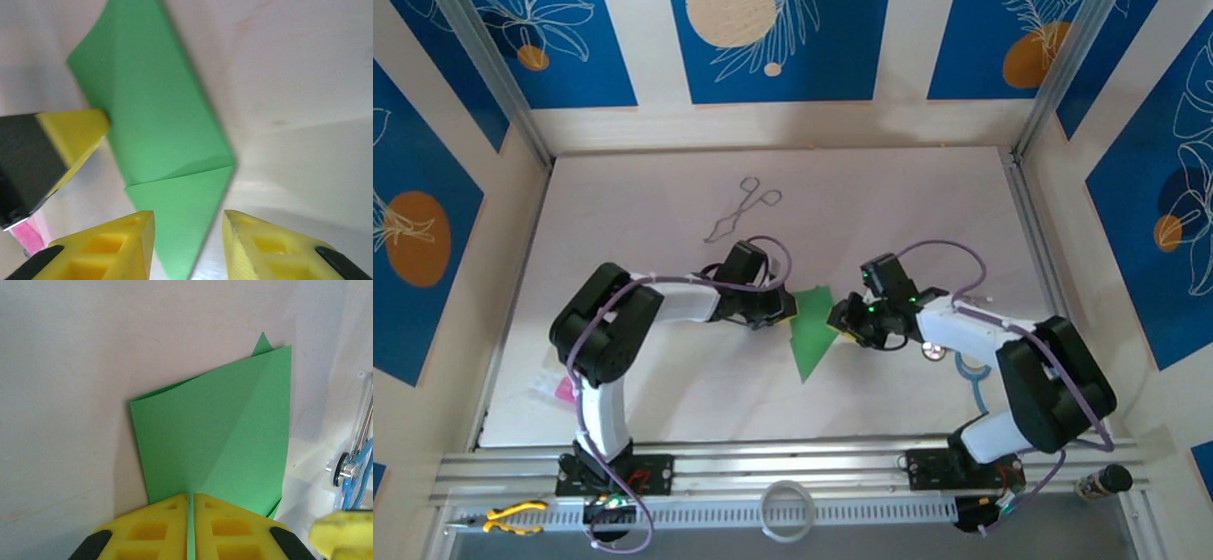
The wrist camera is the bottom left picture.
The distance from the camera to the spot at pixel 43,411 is 0.051 m.
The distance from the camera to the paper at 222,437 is 0.100 m.
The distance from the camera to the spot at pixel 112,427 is 0.064 m.
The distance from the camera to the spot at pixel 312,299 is 0.131 m.
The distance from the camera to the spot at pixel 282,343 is 0.119 m.
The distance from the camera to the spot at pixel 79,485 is 0.061 m.
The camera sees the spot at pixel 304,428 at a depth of 0.169 m.
